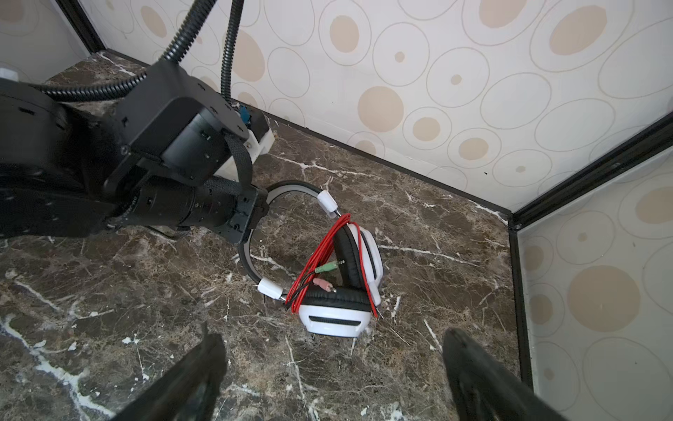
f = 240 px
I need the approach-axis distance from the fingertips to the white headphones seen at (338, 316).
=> Approx. 13.5 cm.
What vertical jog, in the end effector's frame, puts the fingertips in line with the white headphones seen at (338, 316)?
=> Down by 14.8 cm.
